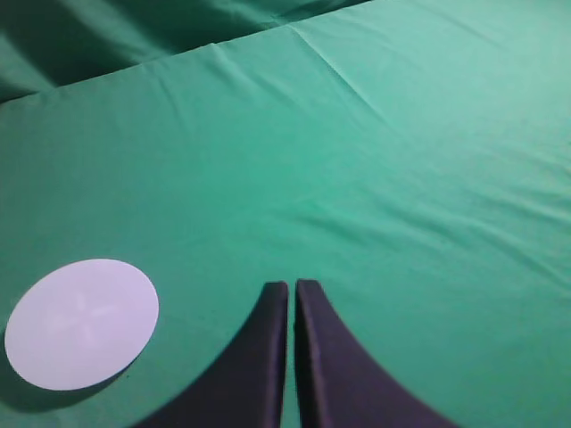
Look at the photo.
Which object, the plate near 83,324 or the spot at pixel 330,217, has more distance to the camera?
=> spot at pixel 330,217
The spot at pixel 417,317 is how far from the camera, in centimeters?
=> 35.5
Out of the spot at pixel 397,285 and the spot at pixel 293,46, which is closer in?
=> spot at pixel 397,285
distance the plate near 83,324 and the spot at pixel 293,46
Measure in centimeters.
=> 48.5
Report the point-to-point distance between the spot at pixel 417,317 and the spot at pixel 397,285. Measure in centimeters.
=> 3.2
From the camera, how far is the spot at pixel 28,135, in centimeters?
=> 55.9
